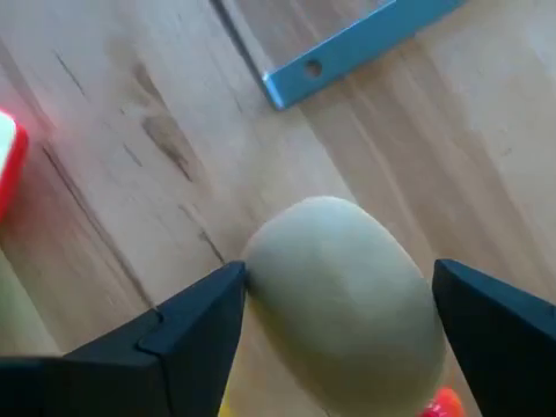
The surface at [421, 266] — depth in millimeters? 140
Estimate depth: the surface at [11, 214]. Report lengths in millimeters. 159
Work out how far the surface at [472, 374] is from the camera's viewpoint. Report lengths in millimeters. 83
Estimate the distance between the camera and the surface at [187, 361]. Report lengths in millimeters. 67
